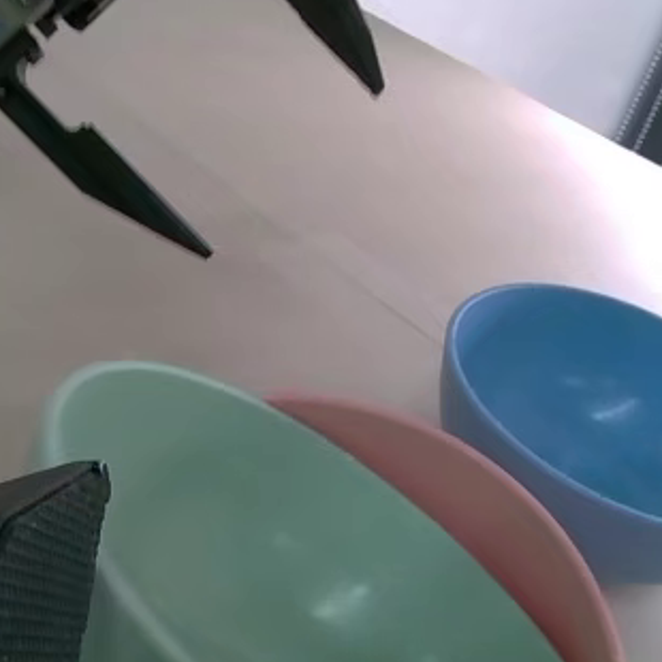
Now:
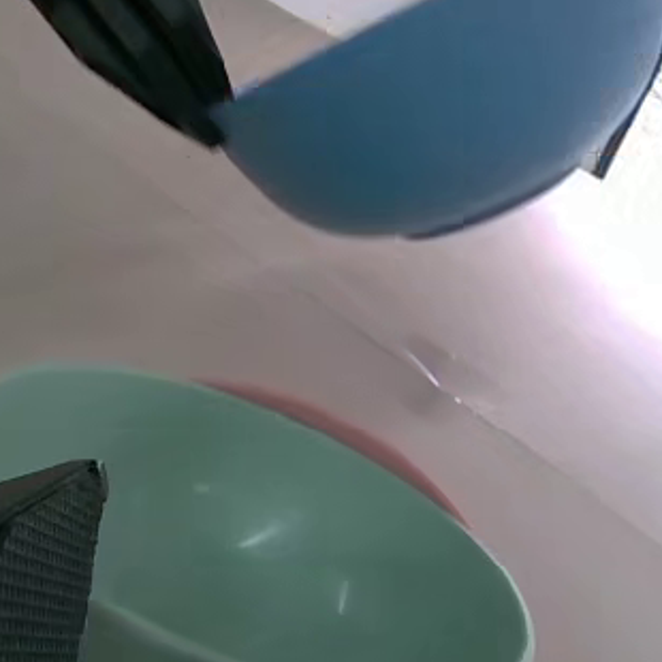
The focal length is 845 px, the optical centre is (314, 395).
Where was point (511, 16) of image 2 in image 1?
moved
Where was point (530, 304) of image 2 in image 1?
hidden
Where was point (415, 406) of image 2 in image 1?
hidden
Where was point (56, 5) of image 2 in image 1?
moved
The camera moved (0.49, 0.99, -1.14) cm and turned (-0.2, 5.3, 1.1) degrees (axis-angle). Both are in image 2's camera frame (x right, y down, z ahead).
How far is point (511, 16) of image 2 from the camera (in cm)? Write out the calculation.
Match in image 1: it moved, so can't triangulate
Estimated depth ≈ 18.7 cm
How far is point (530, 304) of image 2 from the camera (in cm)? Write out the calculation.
Match in image 1: hidden, so can't triangulate
Estimated depth ≈ 50.5 cm
